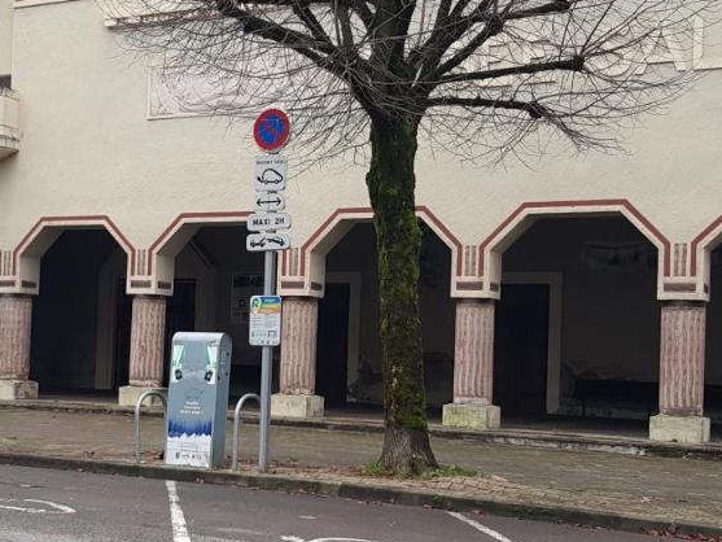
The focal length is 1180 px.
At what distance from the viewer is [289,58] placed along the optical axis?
1697 centimetres

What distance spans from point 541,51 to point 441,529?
8.87 metres

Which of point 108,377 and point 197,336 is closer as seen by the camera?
point 197,336

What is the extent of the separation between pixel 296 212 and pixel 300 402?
321 cm

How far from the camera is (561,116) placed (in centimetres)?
1289

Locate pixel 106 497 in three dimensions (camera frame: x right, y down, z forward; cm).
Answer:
(-239, 213, 1086)

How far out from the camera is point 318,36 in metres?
12.0

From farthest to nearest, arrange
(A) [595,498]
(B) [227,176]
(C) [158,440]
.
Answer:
1. (B) [227,176]
2. (C) [158,440]
3. (A) [595,498]

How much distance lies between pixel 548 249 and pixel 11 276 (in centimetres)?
1031

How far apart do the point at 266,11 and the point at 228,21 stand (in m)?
0.95

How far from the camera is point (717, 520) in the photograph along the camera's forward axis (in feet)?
35.1

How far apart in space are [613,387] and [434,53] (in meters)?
11.5

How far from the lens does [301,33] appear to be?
12.3m

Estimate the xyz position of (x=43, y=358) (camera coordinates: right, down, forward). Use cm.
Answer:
(-751, 206, 2733)

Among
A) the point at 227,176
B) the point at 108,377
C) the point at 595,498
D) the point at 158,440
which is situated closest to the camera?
the point at 595,498

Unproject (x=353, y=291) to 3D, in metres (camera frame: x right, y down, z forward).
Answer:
(-0.17, 0.41, 24.08)

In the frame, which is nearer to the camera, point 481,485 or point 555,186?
point 481,485

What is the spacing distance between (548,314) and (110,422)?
8.50 m

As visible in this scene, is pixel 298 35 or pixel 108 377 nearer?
pixel 298 35

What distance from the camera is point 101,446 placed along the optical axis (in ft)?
48.9

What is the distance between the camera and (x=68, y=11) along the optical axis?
866 inches

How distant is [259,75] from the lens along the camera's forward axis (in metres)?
15.7

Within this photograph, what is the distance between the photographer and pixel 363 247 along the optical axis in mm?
23949
